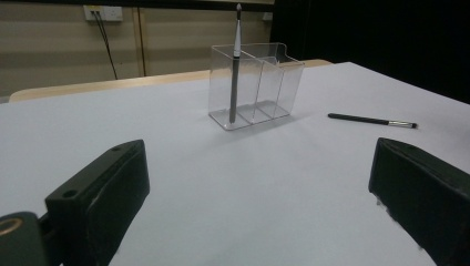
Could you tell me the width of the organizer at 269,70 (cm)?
13.2 cm

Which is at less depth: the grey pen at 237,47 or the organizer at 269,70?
the grey pen

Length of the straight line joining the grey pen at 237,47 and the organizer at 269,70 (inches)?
2.4 in

